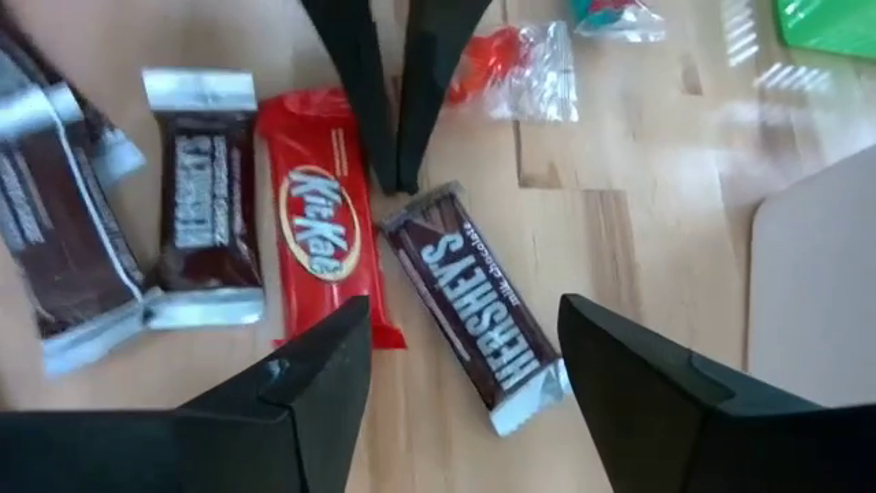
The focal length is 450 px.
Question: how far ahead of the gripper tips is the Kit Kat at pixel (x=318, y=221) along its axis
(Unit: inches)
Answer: I'd say 1.3 in.

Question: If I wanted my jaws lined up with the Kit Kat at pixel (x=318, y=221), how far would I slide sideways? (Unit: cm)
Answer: Maybe 4.6 cm to the left.

